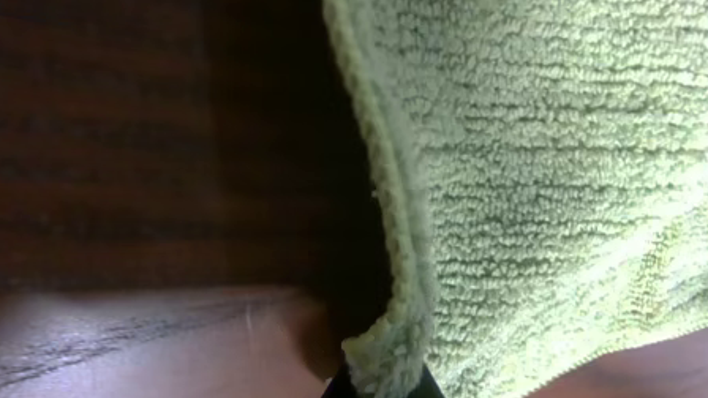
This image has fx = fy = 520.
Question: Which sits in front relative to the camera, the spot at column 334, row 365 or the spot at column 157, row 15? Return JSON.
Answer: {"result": "spot at column 157, row 15"}

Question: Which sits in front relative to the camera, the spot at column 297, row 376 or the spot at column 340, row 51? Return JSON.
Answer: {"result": "spot at column 340, row 51"}

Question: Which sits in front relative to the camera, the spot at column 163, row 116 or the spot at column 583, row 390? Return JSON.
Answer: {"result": "spot at column 163, row 116"}

